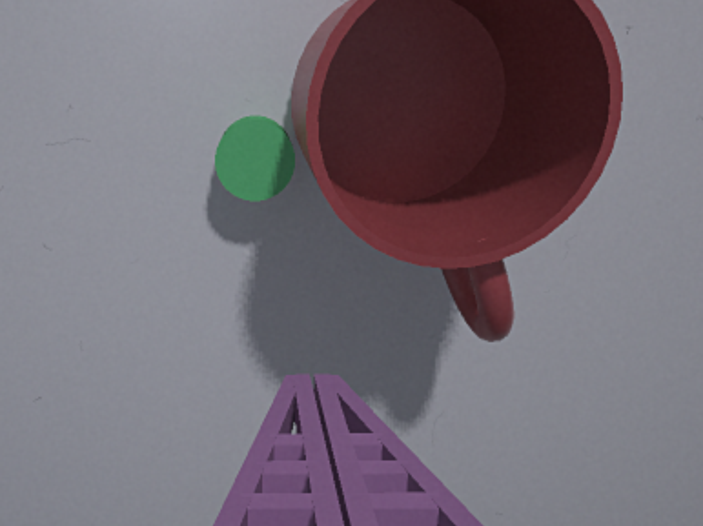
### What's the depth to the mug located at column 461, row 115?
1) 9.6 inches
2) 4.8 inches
1) 9.6 inches

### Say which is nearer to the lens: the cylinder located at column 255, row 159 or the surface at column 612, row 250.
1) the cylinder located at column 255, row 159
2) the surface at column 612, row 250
1) the cylinder located at column 255, row 159

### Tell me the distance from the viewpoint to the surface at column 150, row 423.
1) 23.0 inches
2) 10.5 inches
2) 10.5 inches

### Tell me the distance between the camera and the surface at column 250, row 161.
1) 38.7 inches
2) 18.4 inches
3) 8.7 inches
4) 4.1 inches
3) 8.7 inches

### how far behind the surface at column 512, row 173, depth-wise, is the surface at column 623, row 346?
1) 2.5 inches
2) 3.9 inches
1) 2.5 inches

